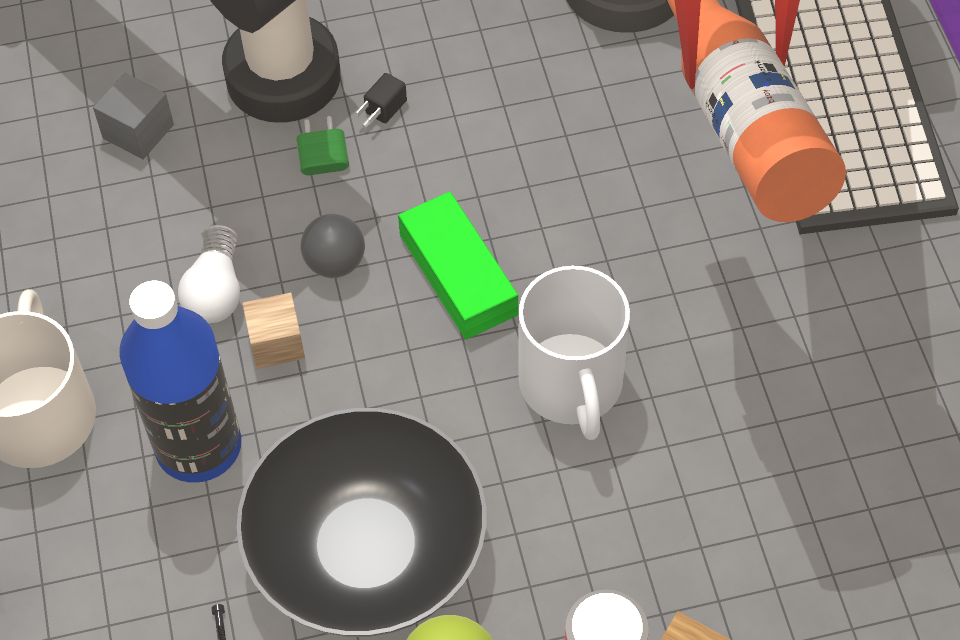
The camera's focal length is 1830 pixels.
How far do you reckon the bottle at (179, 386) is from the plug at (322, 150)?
roughly 0.33 m
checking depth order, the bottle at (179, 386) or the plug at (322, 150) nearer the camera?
the bottle
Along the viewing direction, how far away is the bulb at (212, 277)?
roughly 1.41 m
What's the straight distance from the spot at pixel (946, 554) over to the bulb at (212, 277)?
roughly 0.59 m
